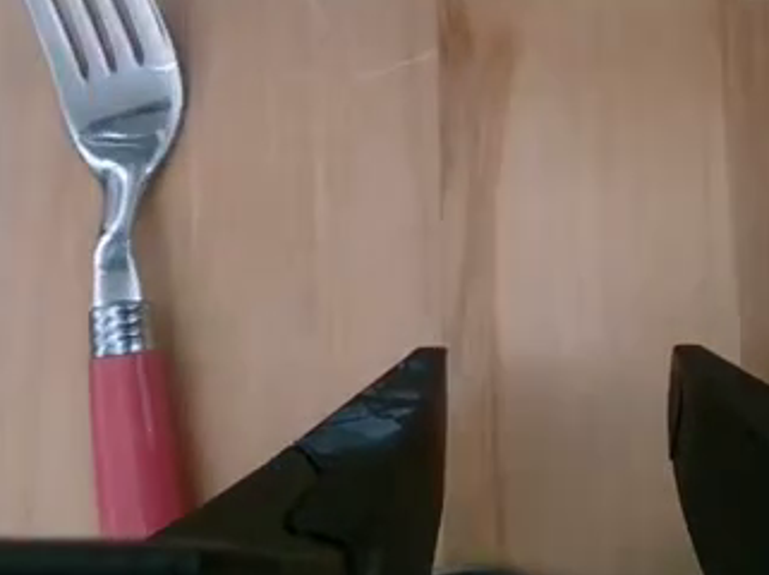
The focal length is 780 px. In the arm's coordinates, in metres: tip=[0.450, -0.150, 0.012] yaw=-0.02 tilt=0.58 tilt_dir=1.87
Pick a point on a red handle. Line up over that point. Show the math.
Red handle: at (140, 480)
Where the gripper would land: (563, 395)
Error right in the image ≈ -0.074 m
Error up in the image ≈ -0.014 m
Image right, in the arm's axes = (cos(yaw), sin(yaw)) = (cos(-0.02), sin(-0.02)) = (1.000, -0.020)
Image up, in the arm's axes = (-sin(yaw), cos(yaw)) = (0.020, 1.000)
Move = error right × image right + error up × image up = -0.074 × (1.000, -0.020) + (-0.014) × (0.020, 1.000) = (-0.074, -0.013) m
Target = tip + move = (0.450, -0.150) + (-0.074, -0.013) = (0.376, -0.163) m
Distance to move = √((-0.074)² + (-0.013)²) = 0.075 m
Already lined up (within 0.02 m)? 0.075 ≥ 0.02, so no
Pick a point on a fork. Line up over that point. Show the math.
Fork: at (97, 17)
Where the gripper would land: (563, 395)
Error right in the image ≈ -0.093 m
Error up in the image ≈ 0.076 m
Image right, in the arm's axes = (cos(yaw), sin(yaw)) = (cos(-0.02), sin(-0.02)) = (1.000, -0.020)
Image up, in the arm's axes = (-sin(yaw), cos(yaw)) = (0.020, 1.000)
Move = error right × image right + error up × image up = -0.093 × (1.000, -0.020) + 0.076 × (0.020, 1.000) = (-0.091, 0.078) m
Target = tip + move = (0.450, -0.150) + (-0.091, 0.078) = (0.359, -0.072) m
Distance to move = √((-0.091)² + 0.078²) = 0.120 m
Already lined up (within 0.02 m)? 0.120 ≥ 0.02, so no
